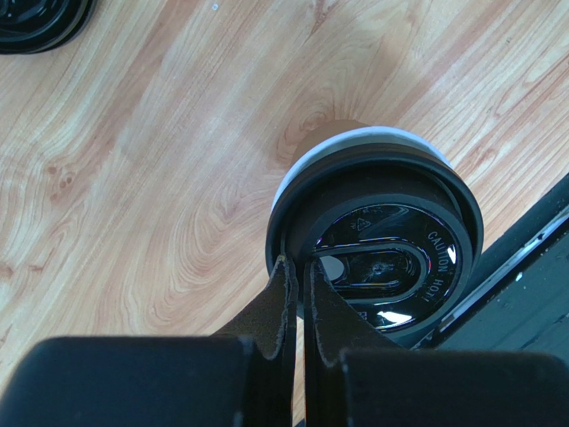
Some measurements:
Who is nearer to the camera, the loose black lid at (4, 22) or the surface at (22, 284)?
loose black lid at (4, 22)
How far away from the viewer does the surface at (31, 257) sit in cm? Number only.
28.0
Measure how far the loose black lid at (4, 22) and the surface at (400, 126) are from each other. (Unit: cm) Number only.
22.4
